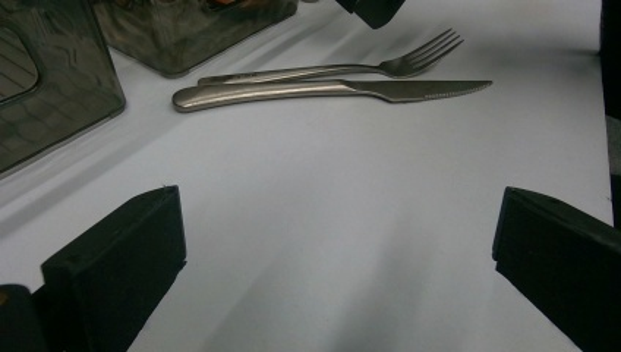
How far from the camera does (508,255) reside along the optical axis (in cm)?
7.7

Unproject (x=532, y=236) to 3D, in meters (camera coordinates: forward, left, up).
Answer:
(0.071, -0.050, -0.014)

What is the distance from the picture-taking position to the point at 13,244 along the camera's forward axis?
127 mm

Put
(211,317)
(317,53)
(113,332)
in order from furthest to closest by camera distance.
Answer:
1. (317,53)
2. (211,317)
3. (113,332)

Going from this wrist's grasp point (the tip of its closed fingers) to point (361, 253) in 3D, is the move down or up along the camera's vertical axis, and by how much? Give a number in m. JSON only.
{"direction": "down", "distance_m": 0.027}

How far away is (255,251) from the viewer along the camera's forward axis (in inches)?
5.43

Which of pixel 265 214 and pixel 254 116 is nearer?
pixel 265 214

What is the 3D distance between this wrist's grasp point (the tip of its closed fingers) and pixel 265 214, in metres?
0.049

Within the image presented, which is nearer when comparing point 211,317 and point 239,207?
point 211,317

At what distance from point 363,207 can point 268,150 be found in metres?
0.061

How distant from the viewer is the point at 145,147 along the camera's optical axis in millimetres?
168

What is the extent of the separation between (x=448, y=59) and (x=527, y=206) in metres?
0.233

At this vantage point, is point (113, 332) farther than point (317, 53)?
No

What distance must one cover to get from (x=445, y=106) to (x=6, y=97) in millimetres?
241

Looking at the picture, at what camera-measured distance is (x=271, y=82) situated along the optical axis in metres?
0.211

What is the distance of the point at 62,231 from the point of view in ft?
0.438

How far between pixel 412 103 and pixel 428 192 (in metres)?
0.078

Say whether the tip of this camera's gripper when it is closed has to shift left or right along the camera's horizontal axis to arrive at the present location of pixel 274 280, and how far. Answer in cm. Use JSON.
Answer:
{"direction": "left", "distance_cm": 2.4}

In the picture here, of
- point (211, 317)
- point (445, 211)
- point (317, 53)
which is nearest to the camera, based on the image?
point (211, 317)

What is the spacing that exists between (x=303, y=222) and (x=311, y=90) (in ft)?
0.322

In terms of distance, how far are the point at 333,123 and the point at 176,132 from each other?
92 mm

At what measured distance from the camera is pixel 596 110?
24.4 centimetres

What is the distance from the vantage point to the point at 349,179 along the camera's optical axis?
17.0cm

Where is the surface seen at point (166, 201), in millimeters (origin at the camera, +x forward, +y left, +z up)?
(76, 35, -6)

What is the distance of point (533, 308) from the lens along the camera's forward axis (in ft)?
0.446

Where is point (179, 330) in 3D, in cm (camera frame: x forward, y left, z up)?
(11.5, 4.8, -5.6)

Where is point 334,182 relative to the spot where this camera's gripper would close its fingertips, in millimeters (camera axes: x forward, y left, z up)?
(54, -3, 4)
